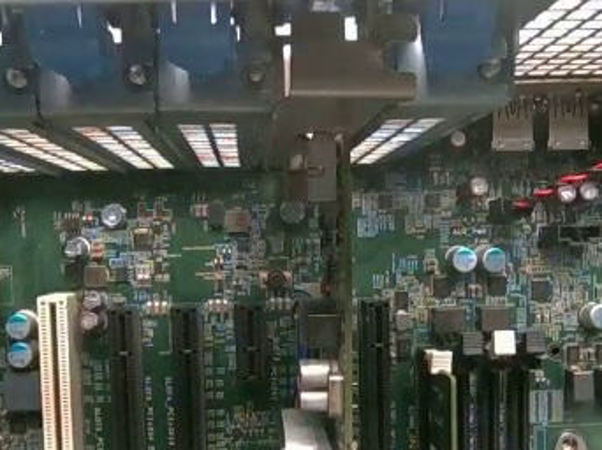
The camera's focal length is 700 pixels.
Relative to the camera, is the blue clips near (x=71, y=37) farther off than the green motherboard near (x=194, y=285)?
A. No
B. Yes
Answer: A
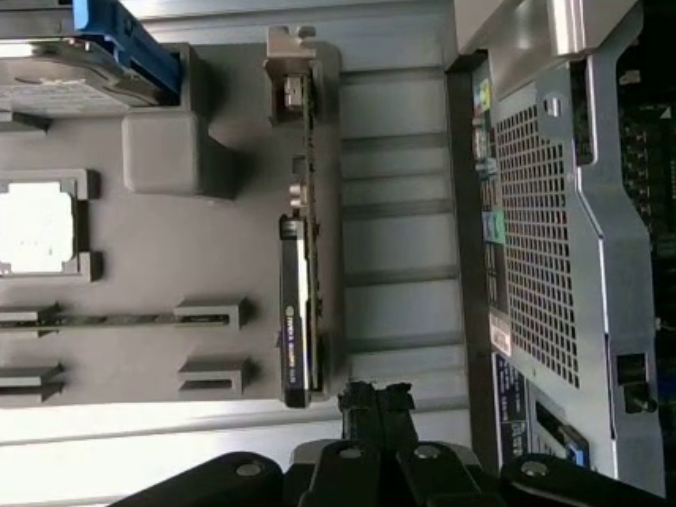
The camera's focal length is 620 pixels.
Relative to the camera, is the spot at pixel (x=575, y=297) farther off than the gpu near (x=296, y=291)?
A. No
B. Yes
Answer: A
